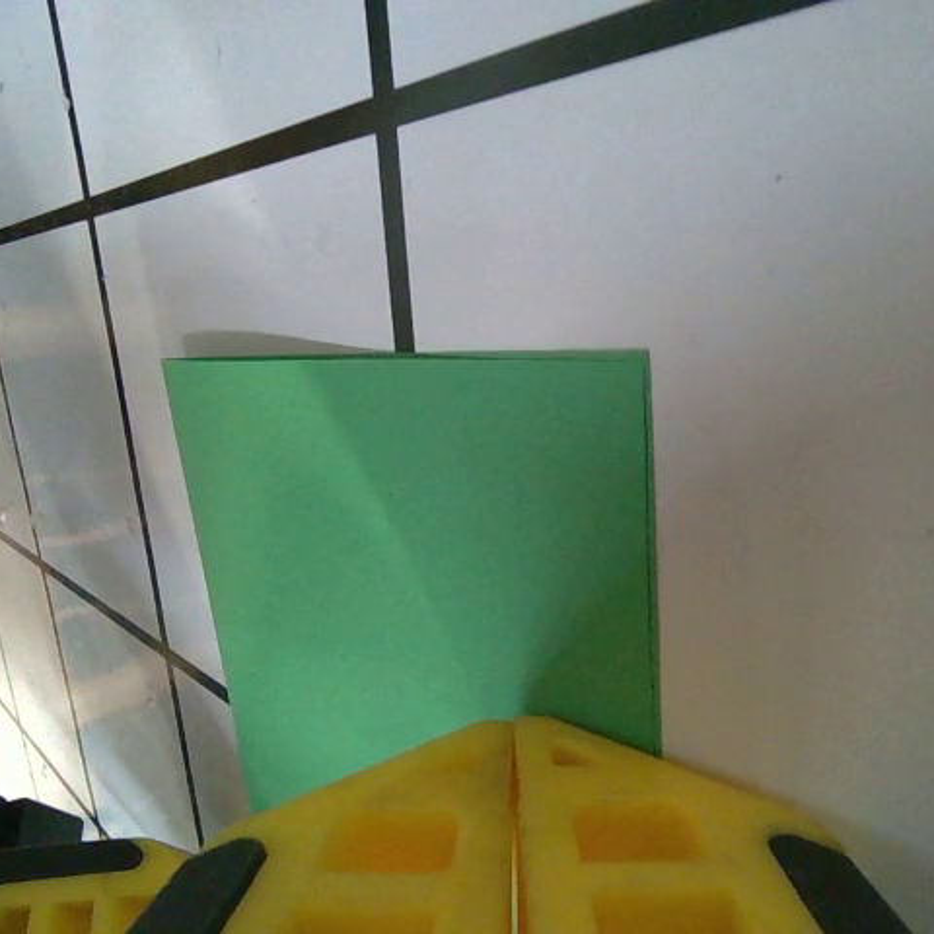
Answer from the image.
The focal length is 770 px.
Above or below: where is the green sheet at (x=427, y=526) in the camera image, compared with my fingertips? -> Above.
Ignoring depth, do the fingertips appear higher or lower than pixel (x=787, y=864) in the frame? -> Higher.
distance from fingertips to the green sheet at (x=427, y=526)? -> Approximately 3.0 cm.
